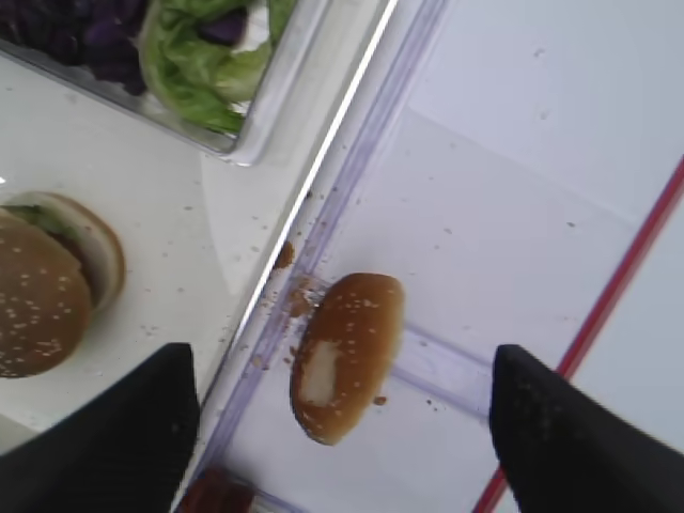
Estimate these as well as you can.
Question: At what distance from the camera does the surface at column 206, row 47 appear in cm? Roughly is fine.
Answer: 29

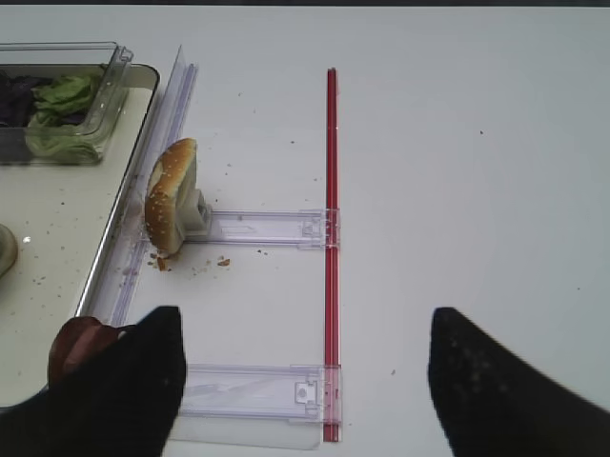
Question: At what distance from the camera does the surface at column 349, row 33 appear in cm? Roughly is fine.
Answer: 59

